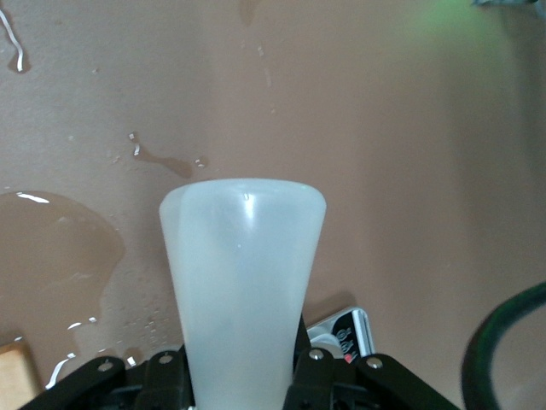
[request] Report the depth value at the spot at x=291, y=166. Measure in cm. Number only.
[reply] 34.5
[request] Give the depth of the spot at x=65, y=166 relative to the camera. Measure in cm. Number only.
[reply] 25.4
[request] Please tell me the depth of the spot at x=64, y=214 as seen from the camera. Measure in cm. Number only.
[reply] 25.5
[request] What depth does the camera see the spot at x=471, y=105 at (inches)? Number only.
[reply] 18.7
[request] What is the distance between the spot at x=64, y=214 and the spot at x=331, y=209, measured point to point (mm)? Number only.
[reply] 254
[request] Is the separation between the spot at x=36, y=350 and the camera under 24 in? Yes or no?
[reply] yes
